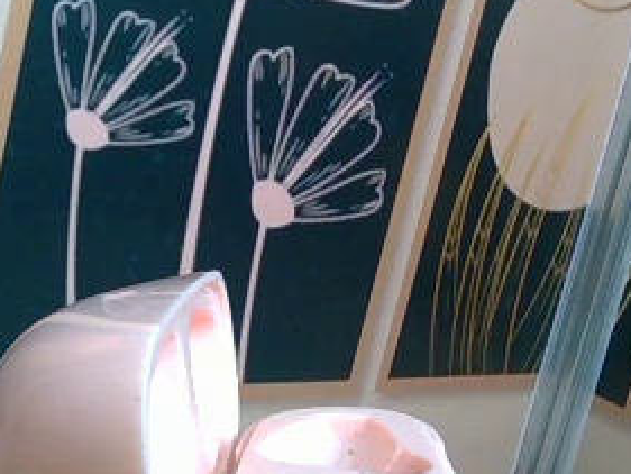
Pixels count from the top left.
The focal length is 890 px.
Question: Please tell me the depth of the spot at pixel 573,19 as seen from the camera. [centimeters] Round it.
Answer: The spot at pixel 573,19 sits about 77 centimeters away.

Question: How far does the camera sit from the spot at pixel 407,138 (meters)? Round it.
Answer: I'd say 0.69 meters.

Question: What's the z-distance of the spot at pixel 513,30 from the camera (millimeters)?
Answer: Roughly 726 millimeters from the viewpoint.

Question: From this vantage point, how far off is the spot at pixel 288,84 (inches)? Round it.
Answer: About 24 inches.

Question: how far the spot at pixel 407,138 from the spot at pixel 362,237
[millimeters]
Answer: ~84 millimeters

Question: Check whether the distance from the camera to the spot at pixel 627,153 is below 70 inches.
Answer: yes

